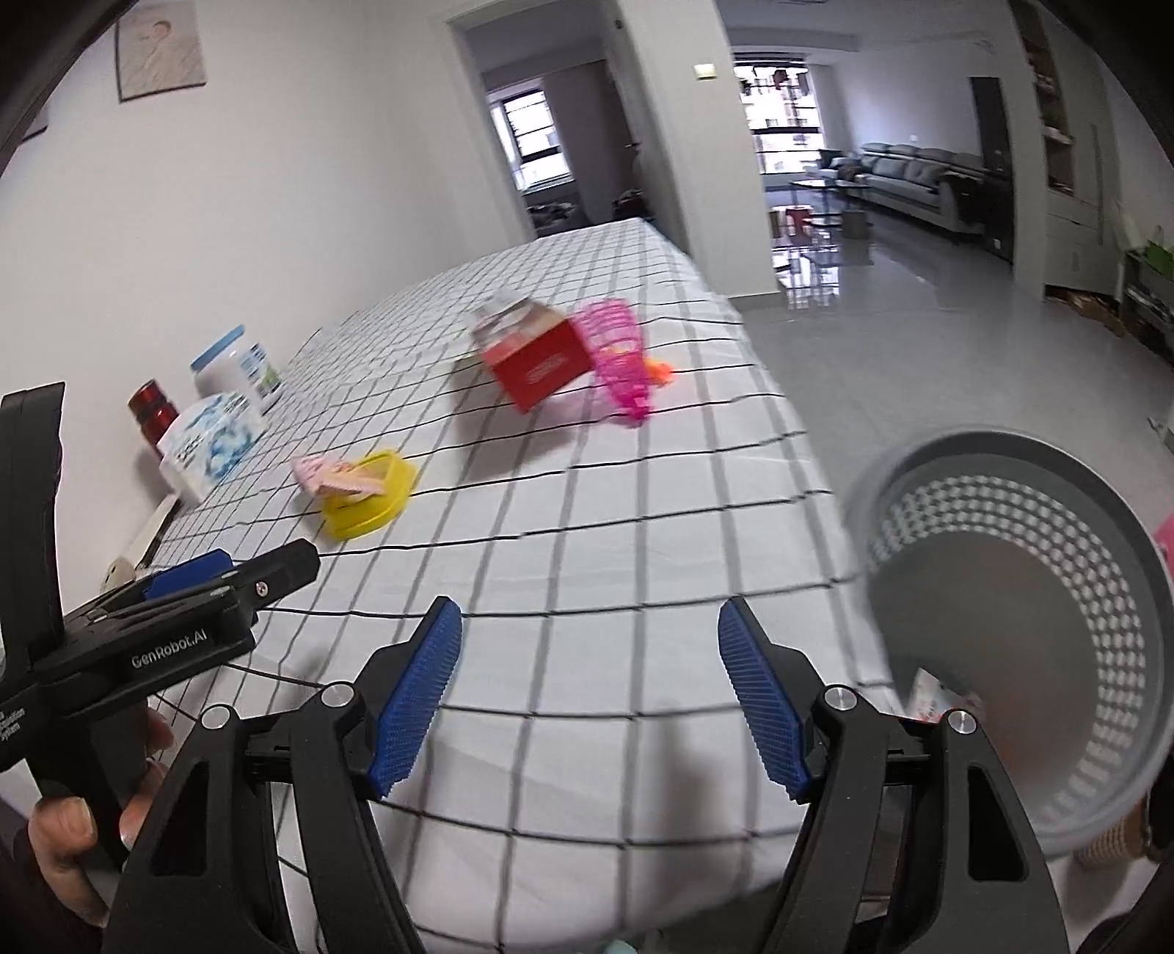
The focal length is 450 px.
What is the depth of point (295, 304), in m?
0.864
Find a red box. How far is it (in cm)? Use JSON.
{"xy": [527, 343], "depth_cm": 22.8}
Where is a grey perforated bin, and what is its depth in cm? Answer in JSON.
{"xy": [963, 597], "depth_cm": 27.2}
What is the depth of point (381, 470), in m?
0.284
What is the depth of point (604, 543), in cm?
20.7
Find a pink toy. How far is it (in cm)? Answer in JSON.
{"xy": [609, 329], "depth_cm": 25.3}
